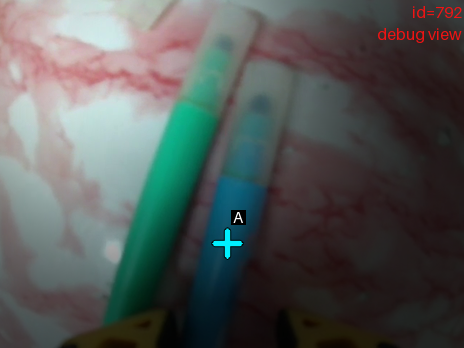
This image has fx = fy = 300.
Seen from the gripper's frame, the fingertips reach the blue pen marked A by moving 0.3 cm to the left, 3.2 cm up and 0.6 cm forward.
